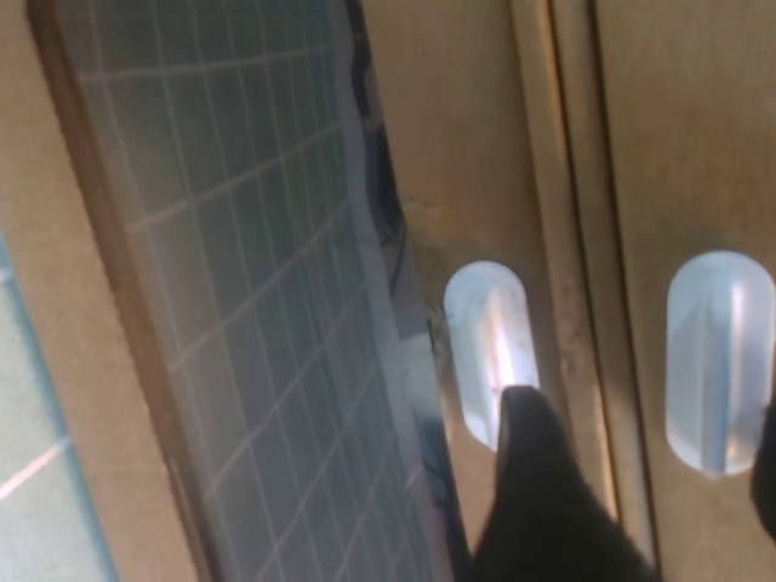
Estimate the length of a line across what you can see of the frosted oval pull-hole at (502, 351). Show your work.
Physical size ≈ 1.6 cm
Opposite edges: (452, 360), (533, 347)
Size in pixels = √((533 − 452)² + (360 − 347)²) = 82 px
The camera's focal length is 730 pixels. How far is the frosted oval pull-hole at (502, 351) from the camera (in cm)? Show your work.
Depth = focal length × physical size / size in pixels = 730 × 1.6 / 82 = 14.2 cm
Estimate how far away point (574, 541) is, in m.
0.071
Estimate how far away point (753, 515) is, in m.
0.138
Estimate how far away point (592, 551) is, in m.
0.069
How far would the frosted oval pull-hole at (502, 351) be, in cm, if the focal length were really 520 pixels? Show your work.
Depth = focal length × physical size / size in pixels = 520 × 1.6 / 82 = 10.1 cm
